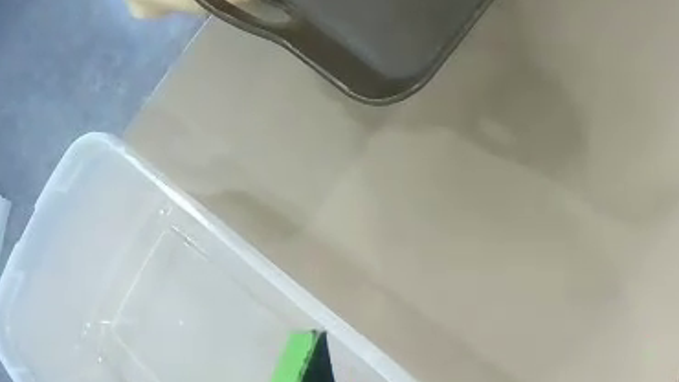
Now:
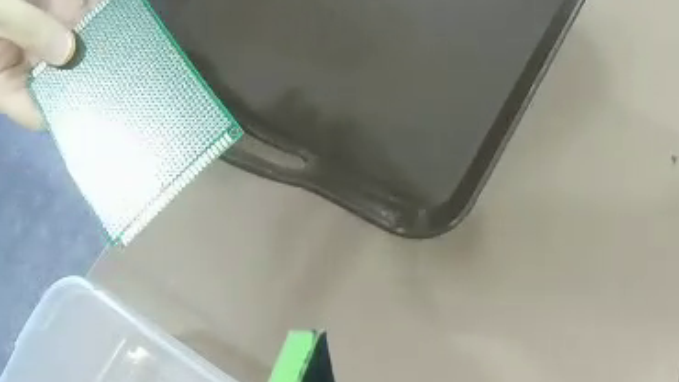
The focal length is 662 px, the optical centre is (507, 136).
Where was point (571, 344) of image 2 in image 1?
[644, 234]
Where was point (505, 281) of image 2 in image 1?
[575, 154]
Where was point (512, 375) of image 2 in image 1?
[573, 263]
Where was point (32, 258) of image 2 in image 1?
[109, 114]
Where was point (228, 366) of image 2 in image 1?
[262, 232]
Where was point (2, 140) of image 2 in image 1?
out of view
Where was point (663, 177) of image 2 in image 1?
out of view
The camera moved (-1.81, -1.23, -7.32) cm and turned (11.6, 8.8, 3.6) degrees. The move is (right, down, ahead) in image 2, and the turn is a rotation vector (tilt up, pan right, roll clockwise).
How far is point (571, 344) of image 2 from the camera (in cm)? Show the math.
Same point in image 1: (644, 234)
Lens distortion: too large to triangulate
Estimated depth ≈ 50.5 cm
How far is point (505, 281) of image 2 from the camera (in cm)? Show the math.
Same point in image 1: (575, 154)
Lens distortion: small
Without the rotation = (575, 154) rotated by (-11.6, -8.8, -3.6) degrees = (479, 289)
Parallax in x = 479 - 505 = -26 px
Pixels from centre = 479 - 507 = -28 px
Depth = (focal length × move right - pixels from centre × move ahead) / parallax = (662 × (-1.81) - (-28) × (-7.32)) / (-26) = (-1198.22 - 204.96) / (-26) = -1403.18 / (-26) = 54.0 cm
